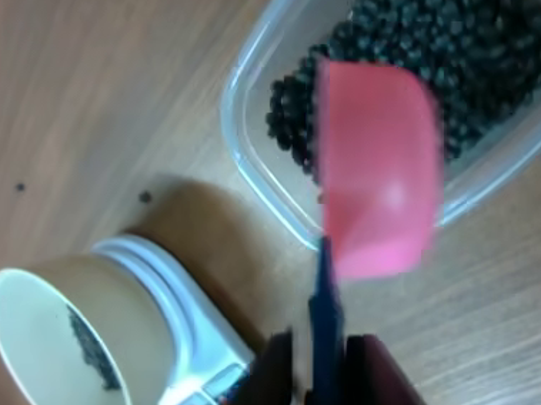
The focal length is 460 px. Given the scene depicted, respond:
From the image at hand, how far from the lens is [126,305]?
14.11 inches

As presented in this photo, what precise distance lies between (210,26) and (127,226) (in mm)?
212

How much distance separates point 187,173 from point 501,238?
23.6 cm

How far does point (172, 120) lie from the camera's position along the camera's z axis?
36.4 centimetres

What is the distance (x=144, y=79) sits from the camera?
14.41 inches

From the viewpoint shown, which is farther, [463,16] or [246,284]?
[246,284]

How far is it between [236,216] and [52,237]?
10.61 inches

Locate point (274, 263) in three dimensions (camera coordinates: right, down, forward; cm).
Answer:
(0.4, 4.6, 35.5)

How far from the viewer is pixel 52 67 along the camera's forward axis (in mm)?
426

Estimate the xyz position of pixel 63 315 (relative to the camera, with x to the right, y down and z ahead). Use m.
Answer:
(-0.189, 0.105, 0.456)

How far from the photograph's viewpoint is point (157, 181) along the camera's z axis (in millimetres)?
399

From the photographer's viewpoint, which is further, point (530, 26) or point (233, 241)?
point (233, 241)

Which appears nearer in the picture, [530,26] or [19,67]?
[530,26]

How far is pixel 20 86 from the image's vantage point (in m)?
0.46

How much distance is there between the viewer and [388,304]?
1.012 feet

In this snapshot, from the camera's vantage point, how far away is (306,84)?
23.8 centimetres

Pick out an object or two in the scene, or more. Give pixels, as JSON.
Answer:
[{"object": "pink scoop", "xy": [376, 187]}]

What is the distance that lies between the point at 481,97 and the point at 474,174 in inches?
1.38
